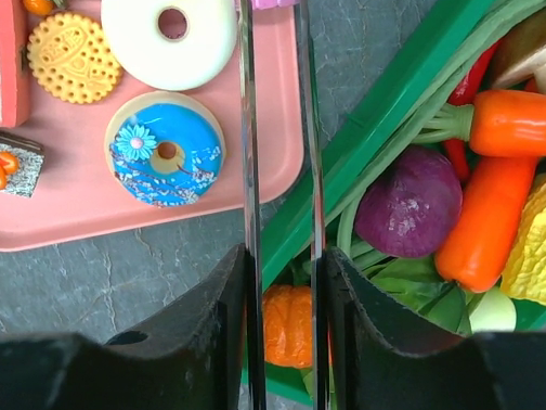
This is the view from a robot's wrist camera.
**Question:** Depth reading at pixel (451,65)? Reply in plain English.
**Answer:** Its depth is about 234 mm.

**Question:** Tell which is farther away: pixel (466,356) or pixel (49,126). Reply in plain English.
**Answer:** It's pixel (49,126).

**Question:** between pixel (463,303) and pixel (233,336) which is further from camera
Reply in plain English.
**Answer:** Pixel (463,303) is further away.

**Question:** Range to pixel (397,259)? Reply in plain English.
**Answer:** The camera is 314 mm from pixel (397,259).

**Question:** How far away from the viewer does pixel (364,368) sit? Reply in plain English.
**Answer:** I'd say 68 mm.

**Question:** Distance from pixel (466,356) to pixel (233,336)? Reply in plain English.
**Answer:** That's roughly 72 mm.

